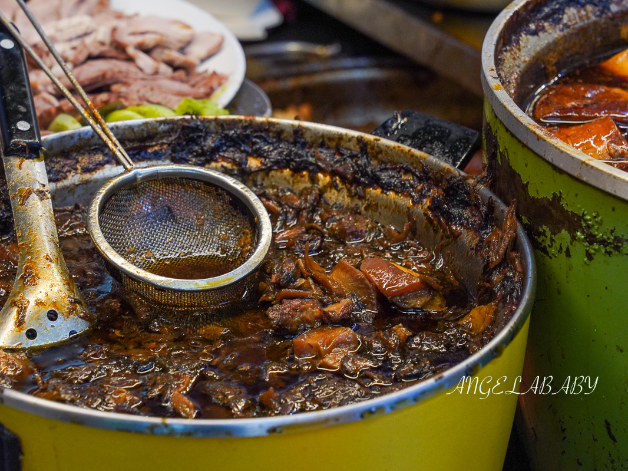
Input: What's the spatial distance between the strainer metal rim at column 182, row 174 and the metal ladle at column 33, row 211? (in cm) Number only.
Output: 12.6
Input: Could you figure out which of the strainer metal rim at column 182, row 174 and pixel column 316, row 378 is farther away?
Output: strainer metal rim at column 182, row 174
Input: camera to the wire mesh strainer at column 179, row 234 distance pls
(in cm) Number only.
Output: 76.6
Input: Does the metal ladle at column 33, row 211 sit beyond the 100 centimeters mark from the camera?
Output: no
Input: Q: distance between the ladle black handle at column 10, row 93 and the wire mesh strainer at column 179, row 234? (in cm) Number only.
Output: 16.8
